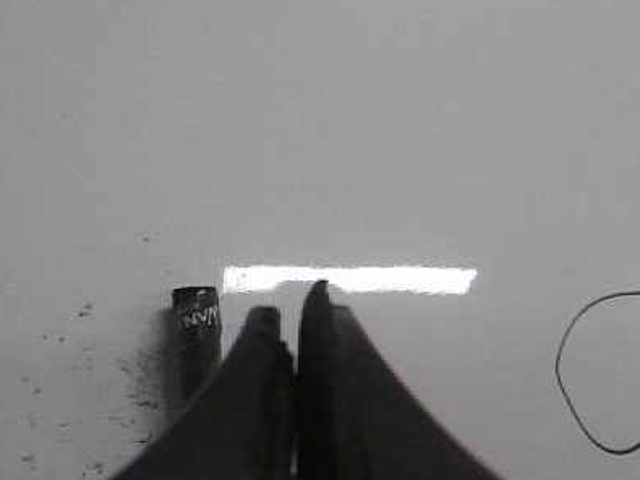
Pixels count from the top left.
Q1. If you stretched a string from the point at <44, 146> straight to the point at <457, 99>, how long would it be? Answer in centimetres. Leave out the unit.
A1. 21.3

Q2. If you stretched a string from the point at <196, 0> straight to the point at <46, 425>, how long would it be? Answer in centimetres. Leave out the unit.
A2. 21.9

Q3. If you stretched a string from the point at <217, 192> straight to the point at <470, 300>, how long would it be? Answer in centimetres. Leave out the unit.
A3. 13.9

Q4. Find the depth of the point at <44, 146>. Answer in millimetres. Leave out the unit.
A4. 385

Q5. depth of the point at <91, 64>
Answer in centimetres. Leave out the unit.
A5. 39.0

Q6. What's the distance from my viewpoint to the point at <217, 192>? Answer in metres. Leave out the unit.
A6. 0.396

